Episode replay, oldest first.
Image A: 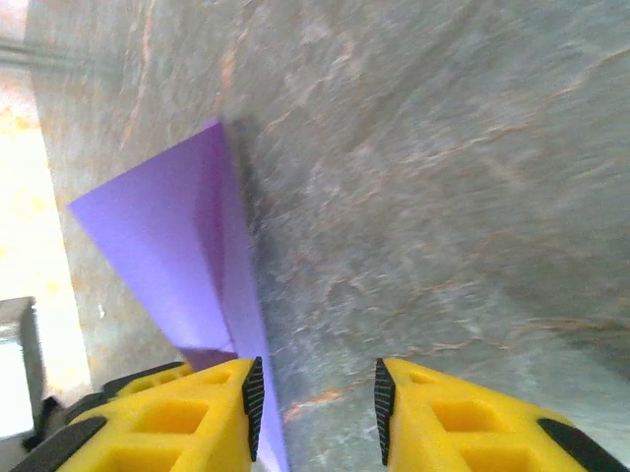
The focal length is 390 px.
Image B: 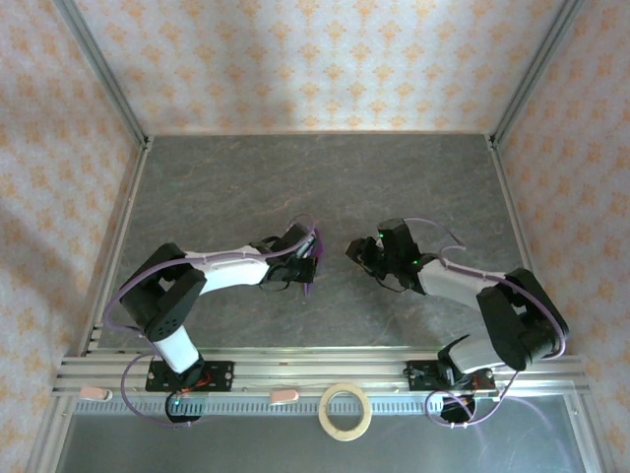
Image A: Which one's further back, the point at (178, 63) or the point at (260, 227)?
point at (178, 63)

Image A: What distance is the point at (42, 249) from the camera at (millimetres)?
622

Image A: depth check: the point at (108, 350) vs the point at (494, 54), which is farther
point at (108, 350)

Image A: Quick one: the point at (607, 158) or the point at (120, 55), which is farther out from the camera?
point at (120, 55)

